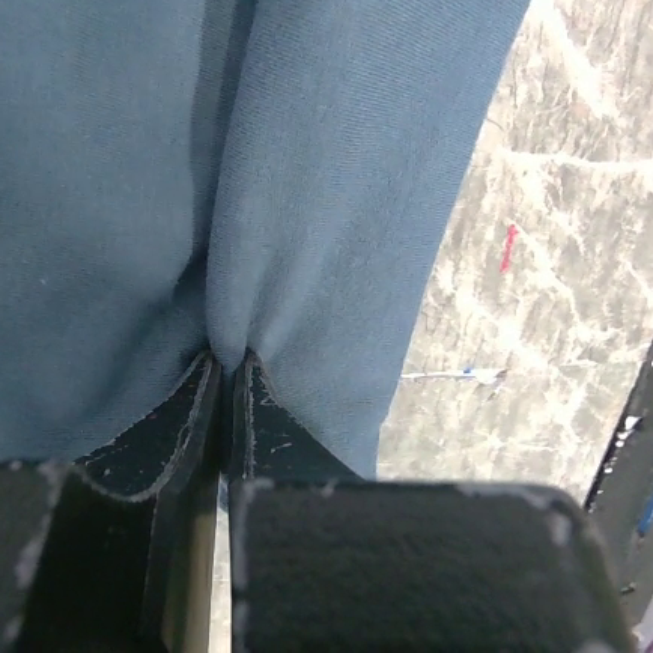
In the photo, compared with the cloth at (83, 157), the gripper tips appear lower.
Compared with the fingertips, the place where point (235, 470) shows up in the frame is lower.
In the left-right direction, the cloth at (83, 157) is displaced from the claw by 0.029 m left.
